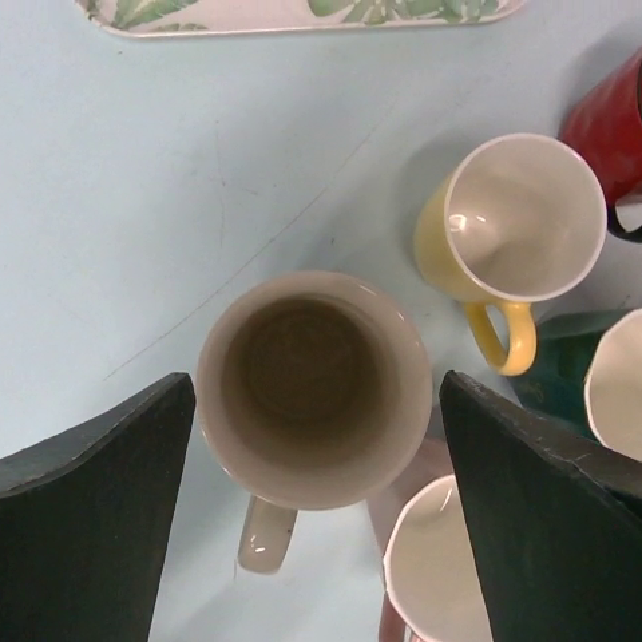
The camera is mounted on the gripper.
The gripper's remaining advance to be level with the mug at pixel (316, 381) is 10.1 cm.
The axial distance from the jaws to the leaf-print tray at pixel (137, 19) is 28.2 cm.
Aligning the TCP with the leaf-print tray requires a shift to the left.
